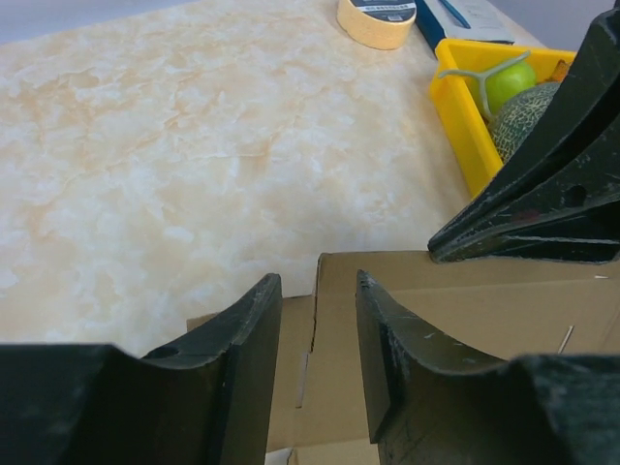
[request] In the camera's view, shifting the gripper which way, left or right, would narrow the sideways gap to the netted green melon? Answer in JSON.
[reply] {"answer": "right"}
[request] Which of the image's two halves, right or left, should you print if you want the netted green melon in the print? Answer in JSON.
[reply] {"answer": "right"}
